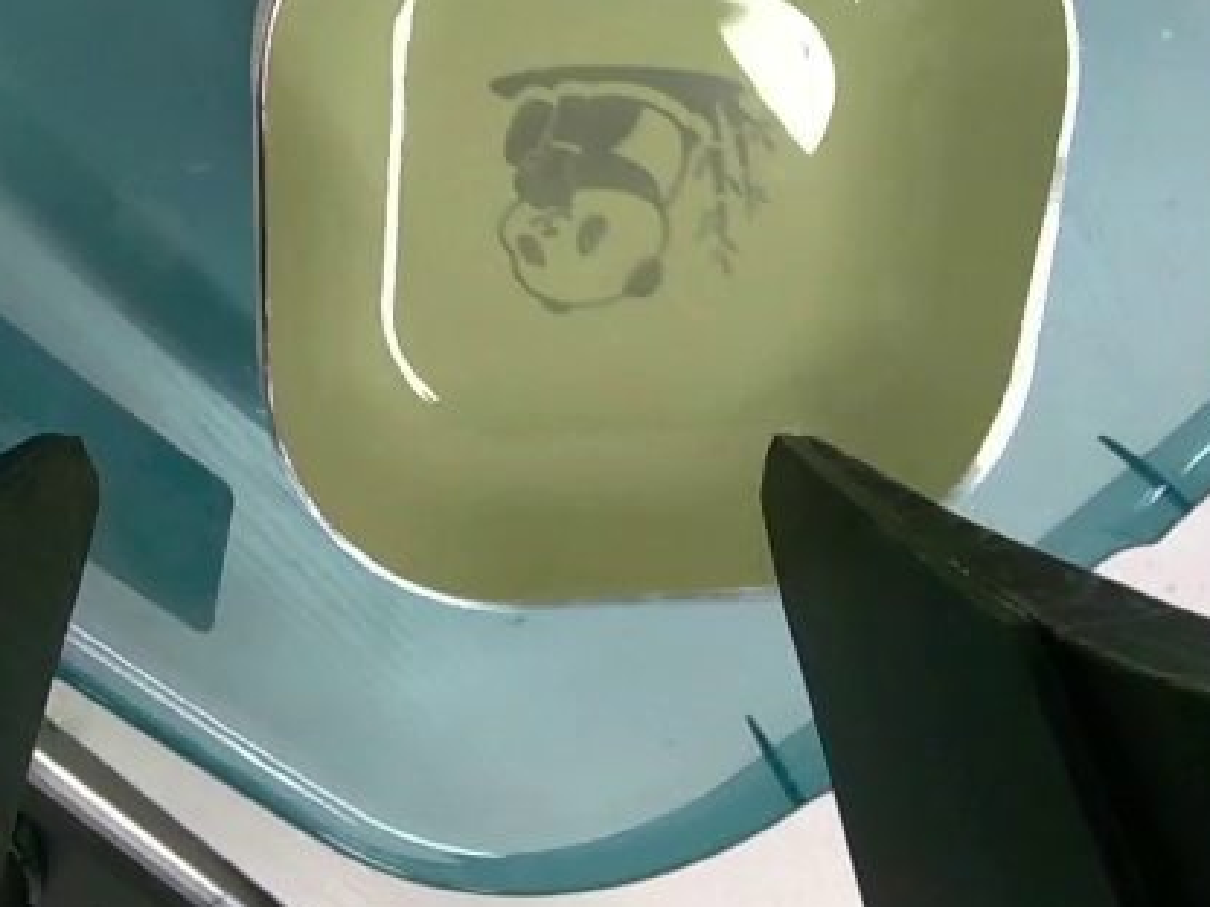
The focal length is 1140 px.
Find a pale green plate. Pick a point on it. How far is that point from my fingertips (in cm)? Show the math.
Where the fingertips would meet: pixel (422, 460), depth ≈ 14.9 cm
Pale green plate: pixel (670, 100), depth ≈ 22.6 cm
Ahead = object depth - fingertip depth = 22.6 - 14.9 = 7.7 cm
Right of the fingertips ≈ 4.6 cm
Down from the fingertips ≈ -6.3 cm
Straight-line distance = √(ahead² + right² + down²) = √(7.7² + 4.6² + (-6.3)²) = 11.0 cm
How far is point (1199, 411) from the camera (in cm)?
22.8
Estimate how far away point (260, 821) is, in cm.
33.3
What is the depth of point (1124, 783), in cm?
7.0
